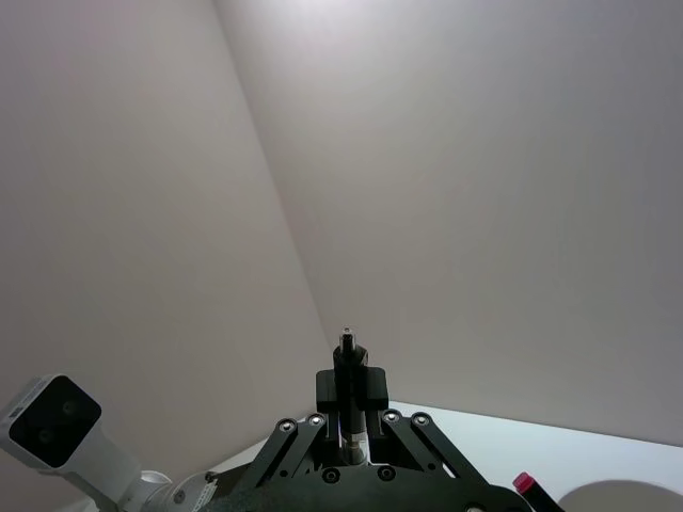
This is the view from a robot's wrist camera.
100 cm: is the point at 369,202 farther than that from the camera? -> no
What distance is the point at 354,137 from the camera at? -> 72.6 cm
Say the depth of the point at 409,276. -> 72.9 cm
